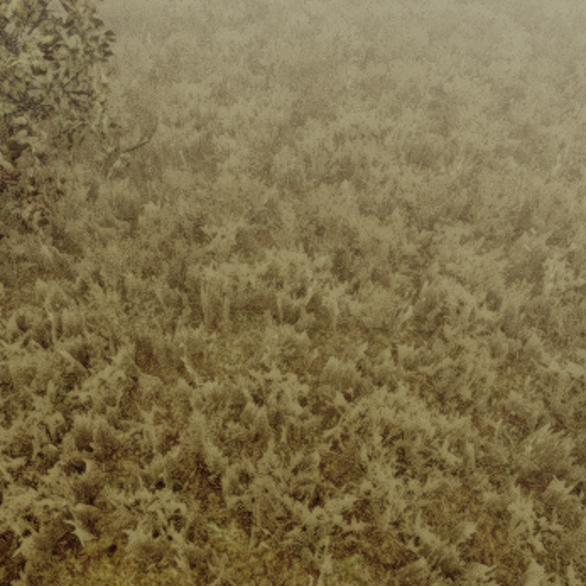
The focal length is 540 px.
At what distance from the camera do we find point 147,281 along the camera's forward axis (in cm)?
459

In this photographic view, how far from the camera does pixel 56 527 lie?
10.9ft

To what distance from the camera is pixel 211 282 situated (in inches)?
177

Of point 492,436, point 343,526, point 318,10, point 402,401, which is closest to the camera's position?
point 343,526

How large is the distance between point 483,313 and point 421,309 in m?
0.61

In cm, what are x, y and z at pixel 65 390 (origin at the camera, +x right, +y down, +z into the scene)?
(-172, 74, 398)

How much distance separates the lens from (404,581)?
3.37 metres

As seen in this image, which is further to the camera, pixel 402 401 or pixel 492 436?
pixel 492 436

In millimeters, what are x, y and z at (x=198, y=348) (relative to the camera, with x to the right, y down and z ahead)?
(-788, 468, 4429)

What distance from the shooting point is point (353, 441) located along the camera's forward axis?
3812mm

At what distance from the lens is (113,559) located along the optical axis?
3.36 meters

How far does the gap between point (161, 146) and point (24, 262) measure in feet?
6.94

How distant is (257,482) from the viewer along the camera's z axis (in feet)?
10.2

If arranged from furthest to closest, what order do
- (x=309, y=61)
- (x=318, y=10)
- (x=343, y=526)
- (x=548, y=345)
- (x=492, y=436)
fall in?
(x=318, y=10) → (x=309, y=61) → (x=548, y=345) → (x=492, y=436) → (x=343, y=526)

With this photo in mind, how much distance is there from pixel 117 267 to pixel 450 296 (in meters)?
2.83

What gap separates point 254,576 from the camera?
3.37m

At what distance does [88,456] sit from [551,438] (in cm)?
322

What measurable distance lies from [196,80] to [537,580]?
6.52 meters

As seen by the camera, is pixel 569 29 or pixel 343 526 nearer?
pixel 343 526

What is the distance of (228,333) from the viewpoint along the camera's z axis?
4.64 metres

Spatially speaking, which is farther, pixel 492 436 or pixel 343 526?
pixel 492 436

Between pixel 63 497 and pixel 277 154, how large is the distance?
13.2 feet

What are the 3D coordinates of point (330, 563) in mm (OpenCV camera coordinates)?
(213, 1584, 3122)
